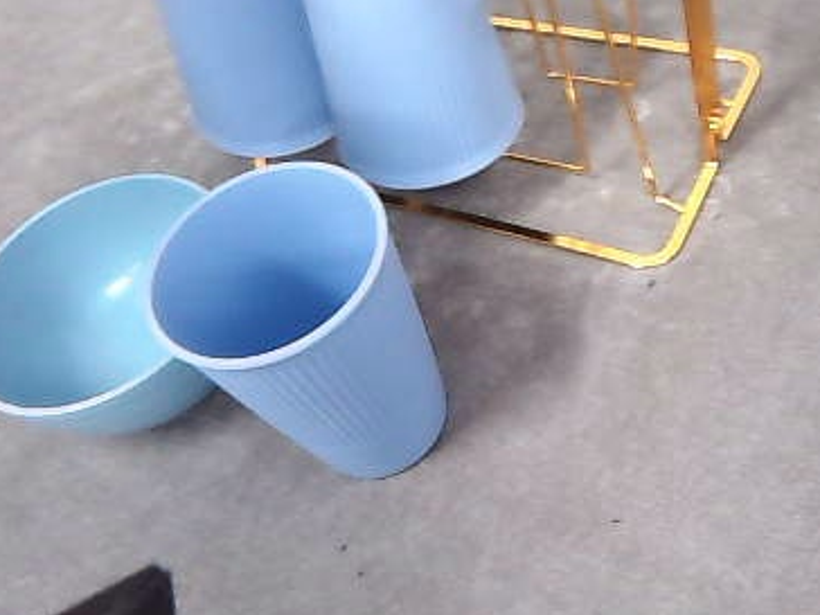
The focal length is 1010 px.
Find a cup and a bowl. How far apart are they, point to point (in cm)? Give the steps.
Cup: pixel (282, 293), depth ≈ 37.8 cm
Bowl: pixel (57, 345), depth ≈ 44.8 cm
Gap across the image ≈ 11.8 cm
Depth gap = 44.8 − 37.8 = 7.0 cm
Straight-line distance = √(gap across the image² + depth gap²) = √(11.8² + 7.0²) = 13.7 cm
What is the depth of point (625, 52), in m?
0.504
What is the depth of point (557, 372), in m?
0.410
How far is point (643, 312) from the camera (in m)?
0.417
